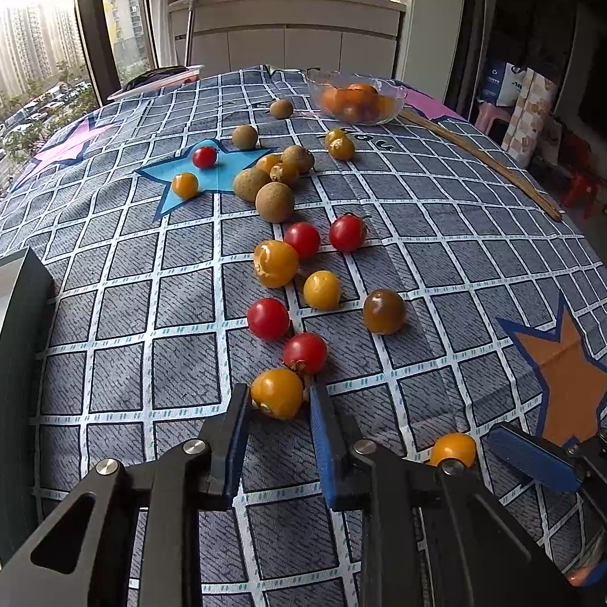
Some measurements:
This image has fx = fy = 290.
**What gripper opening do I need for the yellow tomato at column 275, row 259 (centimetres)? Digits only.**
2.3

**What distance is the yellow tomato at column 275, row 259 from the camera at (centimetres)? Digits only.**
14.4

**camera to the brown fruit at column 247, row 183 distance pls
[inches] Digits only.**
7.1

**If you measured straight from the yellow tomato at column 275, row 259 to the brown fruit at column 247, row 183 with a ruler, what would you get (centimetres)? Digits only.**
7.4

